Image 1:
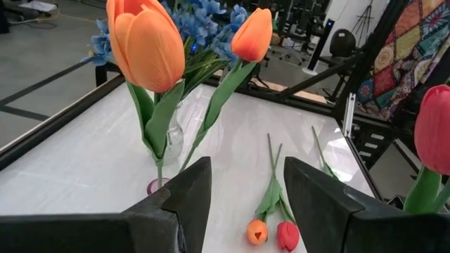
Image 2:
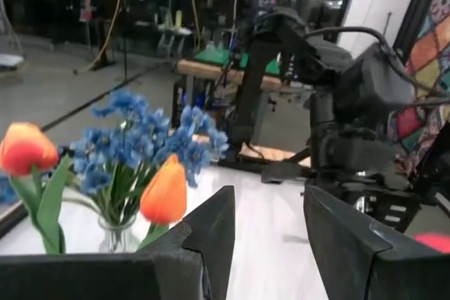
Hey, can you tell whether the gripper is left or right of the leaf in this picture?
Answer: right
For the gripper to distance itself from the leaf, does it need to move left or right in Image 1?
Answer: right
